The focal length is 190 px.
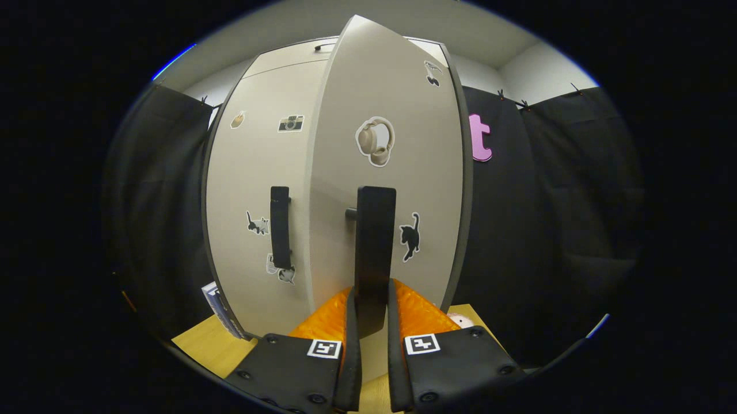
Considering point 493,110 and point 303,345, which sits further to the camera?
point 493,110

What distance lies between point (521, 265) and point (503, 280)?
12.9 cm

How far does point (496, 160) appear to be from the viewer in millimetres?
667

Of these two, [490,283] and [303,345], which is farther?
[490,283]

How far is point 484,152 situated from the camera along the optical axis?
67.0cm

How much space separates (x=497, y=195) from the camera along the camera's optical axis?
26.49 inches

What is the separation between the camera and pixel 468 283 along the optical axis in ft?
2.286

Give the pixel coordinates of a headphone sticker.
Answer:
[375,142]

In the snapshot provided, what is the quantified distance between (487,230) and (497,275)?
268 millimetres

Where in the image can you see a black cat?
(410, 236)

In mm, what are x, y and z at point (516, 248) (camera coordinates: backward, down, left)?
(-655, 199, -700)

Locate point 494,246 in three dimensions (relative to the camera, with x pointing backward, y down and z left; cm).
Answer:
(-67.7, 17.9, -56.3)

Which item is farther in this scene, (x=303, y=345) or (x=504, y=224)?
(x=504, y=224)

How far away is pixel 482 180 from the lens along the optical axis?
681mm

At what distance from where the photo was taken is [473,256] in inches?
27.33

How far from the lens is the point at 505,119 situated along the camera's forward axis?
0.647 meters

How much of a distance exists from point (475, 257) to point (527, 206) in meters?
0.393

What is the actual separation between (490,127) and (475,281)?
0.833 meters

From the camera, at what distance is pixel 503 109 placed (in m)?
0.645
